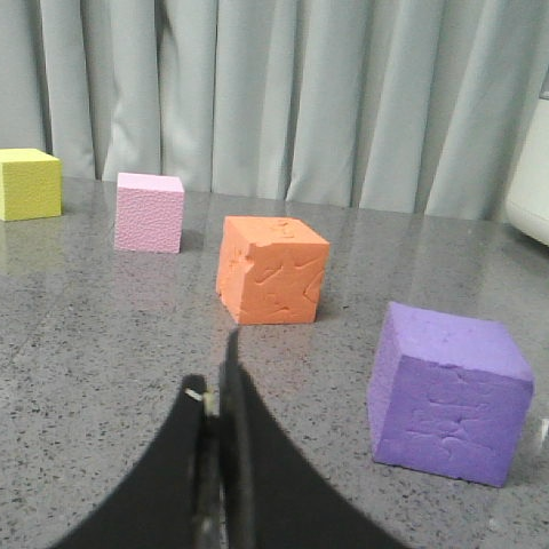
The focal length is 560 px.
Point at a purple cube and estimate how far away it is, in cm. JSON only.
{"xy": [451, 388], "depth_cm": 25.2}
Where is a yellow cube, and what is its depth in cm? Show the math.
Position in the image: (18, 177)
Edges: (20, 149), (20, 219)
Size in the image = 219 - 149 = 70 px
Real size ≈ 7.5 cm
Depth = focal length · real size / size in the image = 560 · 7.5 / 70 = 60.0 cm
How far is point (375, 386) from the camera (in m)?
0.301
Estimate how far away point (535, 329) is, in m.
0.439
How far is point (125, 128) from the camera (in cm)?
74.8
